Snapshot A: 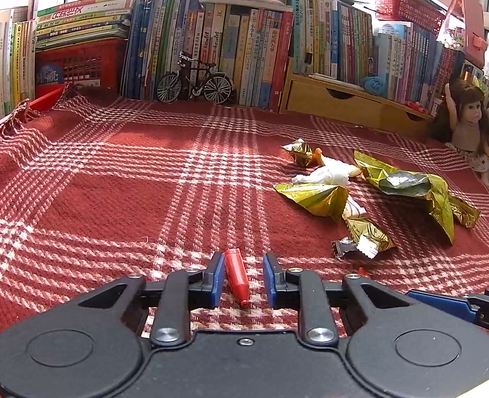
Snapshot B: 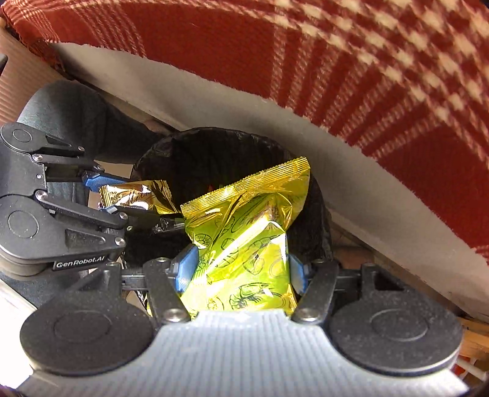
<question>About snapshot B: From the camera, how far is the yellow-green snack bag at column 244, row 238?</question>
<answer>12.9 centimeters</answer>
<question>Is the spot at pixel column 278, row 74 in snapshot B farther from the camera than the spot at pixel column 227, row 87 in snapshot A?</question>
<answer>no</answer>
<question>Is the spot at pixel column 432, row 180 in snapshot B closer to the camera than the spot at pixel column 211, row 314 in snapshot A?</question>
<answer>yes</answer>
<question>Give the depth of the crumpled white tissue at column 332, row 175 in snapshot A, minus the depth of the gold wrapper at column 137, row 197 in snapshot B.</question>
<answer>6.5 centimeters</answer>
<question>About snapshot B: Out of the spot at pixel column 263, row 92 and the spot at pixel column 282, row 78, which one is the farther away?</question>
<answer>the spot at pixel column 263, row 92</answer>
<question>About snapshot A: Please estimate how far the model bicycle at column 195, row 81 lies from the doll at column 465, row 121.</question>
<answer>68.5 centimeters</answer>
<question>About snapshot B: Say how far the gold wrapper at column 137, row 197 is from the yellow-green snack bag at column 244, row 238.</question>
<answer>11.2 centimeters</answer>
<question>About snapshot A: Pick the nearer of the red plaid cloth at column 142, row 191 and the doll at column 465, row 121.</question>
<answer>the red plaid cloth</answer>
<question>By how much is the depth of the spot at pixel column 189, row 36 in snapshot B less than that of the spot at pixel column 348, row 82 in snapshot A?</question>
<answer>47.6 centimeters</answer>
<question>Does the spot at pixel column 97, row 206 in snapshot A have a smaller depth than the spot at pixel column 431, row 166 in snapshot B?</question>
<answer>no</answer>
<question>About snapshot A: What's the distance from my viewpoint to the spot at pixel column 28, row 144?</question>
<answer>24.8 centimeters</answer>
